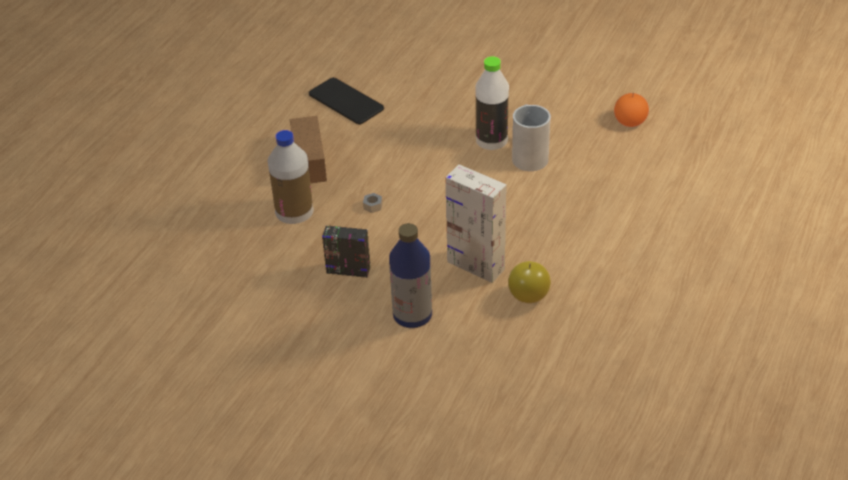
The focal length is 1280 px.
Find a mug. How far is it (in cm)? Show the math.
Position in the image: (531, 137)
Edges: (529, 170), (532, 105)
Size in pixels = √((532 - 529)² + (170 - 105)²) = 65 px
Real size ≈ 11.9 cm
Depth = focal length · real size / size in pixels = 1280 · 11.9 / 65 = 234.3 cm
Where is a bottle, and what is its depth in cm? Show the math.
Position in the image: (410, 279)
Edges: (390, 276), (430, 274)
Size in pixels = √((430 - 390)² + (276 - 274)²) = 40 px
Real size ≈ 6.3 cm
Depth = focal length · real size / size in pixels = 1280 · 6.3 / 40 = 201.6 cm
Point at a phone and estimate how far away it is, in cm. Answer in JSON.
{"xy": [346, 100], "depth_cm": 251.5}
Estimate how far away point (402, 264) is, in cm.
198.4
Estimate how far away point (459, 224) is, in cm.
210.3
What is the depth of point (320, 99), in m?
2.520
